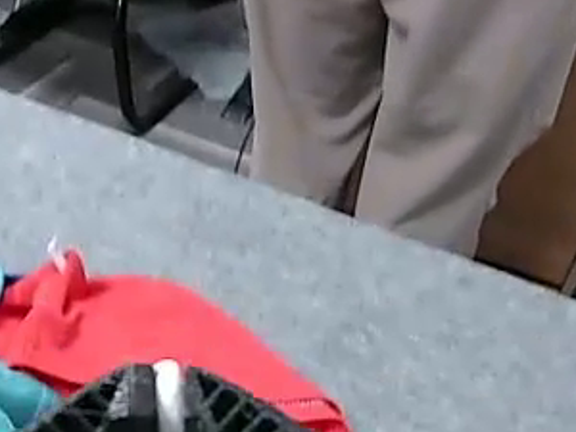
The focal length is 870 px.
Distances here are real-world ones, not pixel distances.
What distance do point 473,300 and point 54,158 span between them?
315 millimetres

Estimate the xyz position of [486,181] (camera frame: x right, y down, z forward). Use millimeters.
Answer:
(187, -32, 852)

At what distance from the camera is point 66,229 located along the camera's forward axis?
1.907 ft

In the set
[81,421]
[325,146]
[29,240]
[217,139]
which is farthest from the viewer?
[217,139]

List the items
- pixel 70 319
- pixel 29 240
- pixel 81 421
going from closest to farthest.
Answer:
pixel 81 421 < pixel 70 319 < pixel 29 240

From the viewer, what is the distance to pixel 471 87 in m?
0.778

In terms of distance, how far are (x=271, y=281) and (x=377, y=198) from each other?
1.154 ft

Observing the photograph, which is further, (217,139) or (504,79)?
(217,139)

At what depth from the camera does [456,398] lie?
0.503 m

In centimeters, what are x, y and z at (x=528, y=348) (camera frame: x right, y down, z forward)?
(14.2, 7.9, 53.6)

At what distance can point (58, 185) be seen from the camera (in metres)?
0.616

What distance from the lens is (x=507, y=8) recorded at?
2.390 feet

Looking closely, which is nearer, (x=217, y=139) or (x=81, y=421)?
(x=81, y=421)

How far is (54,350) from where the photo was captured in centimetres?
46.0

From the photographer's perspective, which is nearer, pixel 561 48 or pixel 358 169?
pixel 561 48

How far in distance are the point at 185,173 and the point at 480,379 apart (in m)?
0.254

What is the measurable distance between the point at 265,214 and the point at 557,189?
0.652m

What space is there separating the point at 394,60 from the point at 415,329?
1.114ft

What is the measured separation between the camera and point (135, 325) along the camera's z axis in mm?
490

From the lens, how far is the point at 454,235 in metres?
0.890

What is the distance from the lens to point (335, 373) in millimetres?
509

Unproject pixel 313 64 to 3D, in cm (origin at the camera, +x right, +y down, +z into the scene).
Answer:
(2.5, -15.0, 87.4)

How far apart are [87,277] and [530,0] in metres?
0.419
